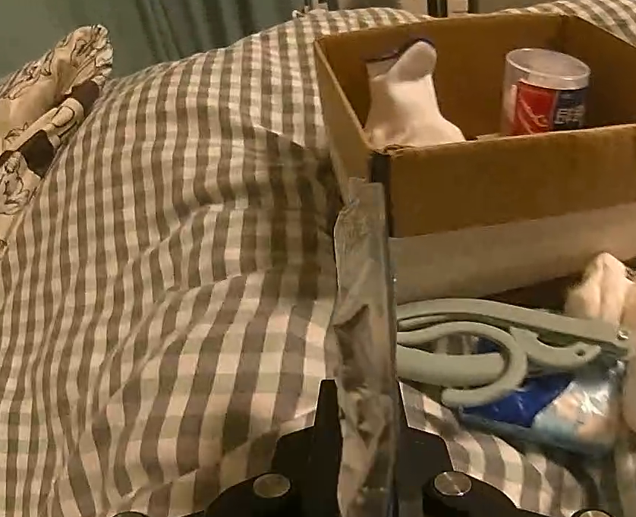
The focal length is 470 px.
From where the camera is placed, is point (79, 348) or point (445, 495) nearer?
point (445, 495)

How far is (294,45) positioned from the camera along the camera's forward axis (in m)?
0.43

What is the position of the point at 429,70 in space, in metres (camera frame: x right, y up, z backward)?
(0.075, 0.130, -0.298)

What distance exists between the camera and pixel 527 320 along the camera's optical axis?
0.19 metres

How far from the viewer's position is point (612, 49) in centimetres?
26.6

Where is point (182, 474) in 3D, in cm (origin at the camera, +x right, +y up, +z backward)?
(-5.2, -8.0, -15.8)

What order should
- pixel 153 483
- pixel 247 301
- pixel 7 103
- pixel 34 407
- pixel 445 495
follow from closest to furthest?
pixel 445 495 → pixel 153 483 → pixel 247 301 → pixel 34 407 → pixel 7 103

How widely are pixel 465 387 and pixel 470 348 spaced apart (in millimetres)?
22

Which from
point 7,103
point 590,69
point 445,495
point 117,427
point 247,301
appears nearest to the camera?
point 445,495

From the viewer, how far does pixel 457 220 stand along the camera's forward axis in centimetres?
19.1

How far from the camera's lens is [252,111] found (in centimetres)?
37.3

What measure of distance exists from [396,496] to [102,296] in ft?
0.96

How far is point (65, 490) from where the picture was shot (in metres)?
0.18

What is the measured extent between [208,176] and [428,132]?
0.512 feet

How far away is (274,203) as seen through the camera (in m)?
0.31

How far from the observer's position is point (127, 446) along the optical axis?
176mm

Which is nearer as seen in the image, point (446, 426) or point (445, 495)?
point (445, 495)

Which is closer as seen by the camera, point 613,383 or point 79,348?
point 613,383

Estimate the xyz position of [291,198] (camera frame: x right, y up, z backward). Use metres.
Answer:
(-0.018, 0.040, -0.311)

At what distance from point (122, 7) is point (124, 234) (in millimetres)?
1908

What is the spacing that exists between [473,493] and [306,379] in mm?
117

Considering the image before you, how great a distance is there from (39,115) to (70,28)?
46.69 inches

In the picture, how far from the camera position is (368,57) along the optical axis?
314 mm
